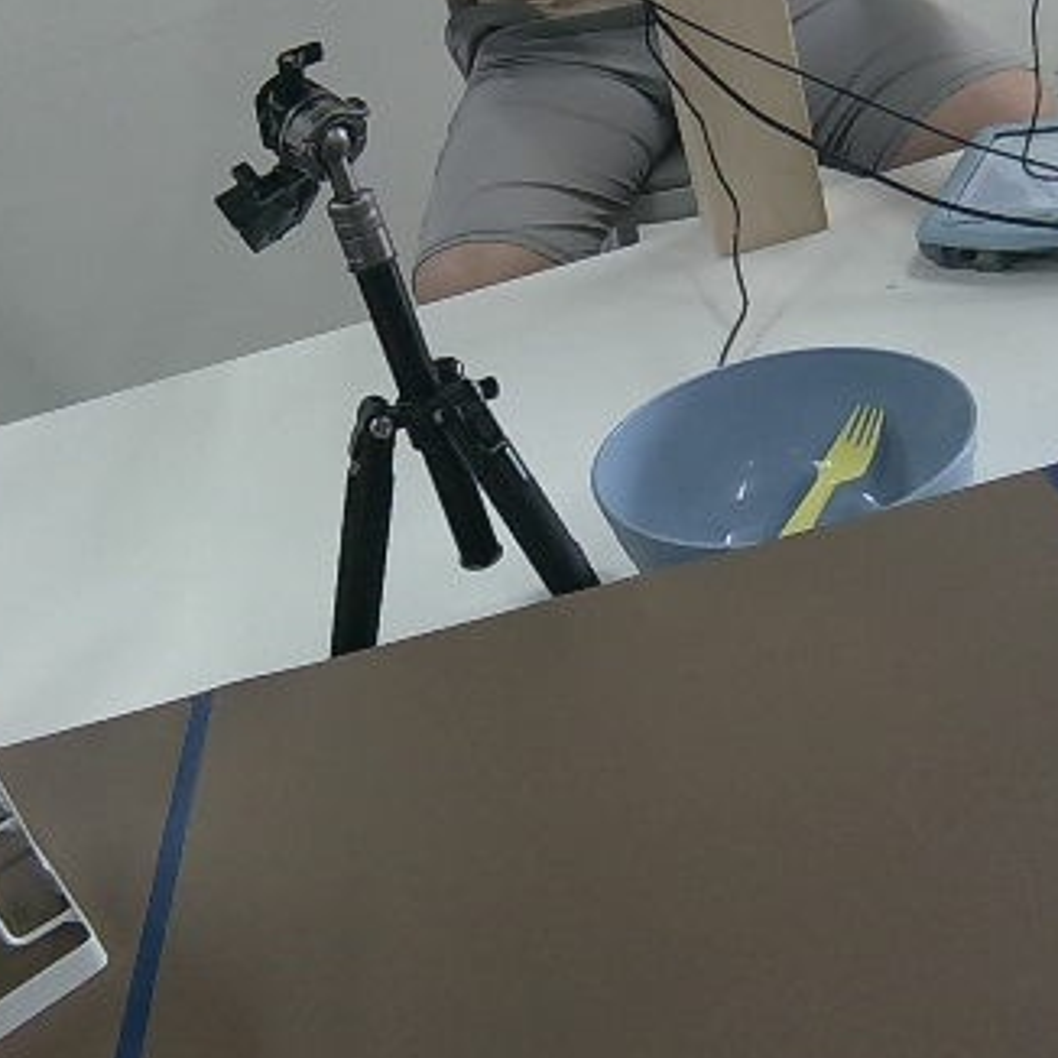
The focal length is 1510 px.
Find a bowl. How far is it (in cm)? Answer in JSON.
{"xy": [705, 468], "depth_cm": 82.6}
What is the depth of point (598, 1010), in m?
0.474
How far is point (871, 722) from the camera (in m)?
0.555
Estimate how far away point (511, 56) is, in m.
1.546
